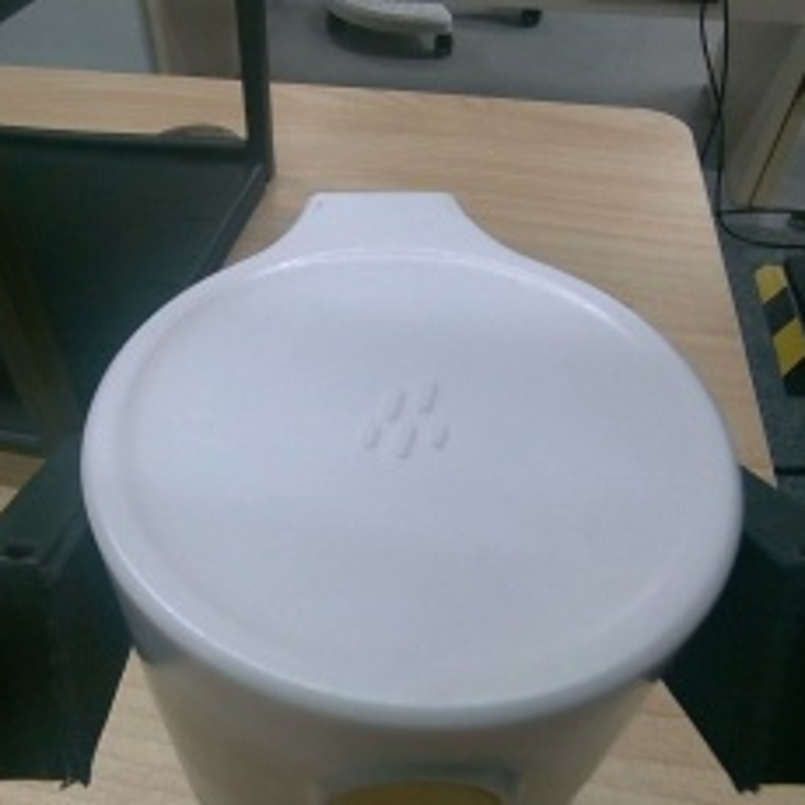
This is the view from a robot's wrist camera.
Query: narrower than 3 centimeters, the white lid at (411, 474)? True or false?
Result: False.
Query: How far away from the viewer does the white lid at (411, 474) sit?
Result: Close to 2.6 inches.
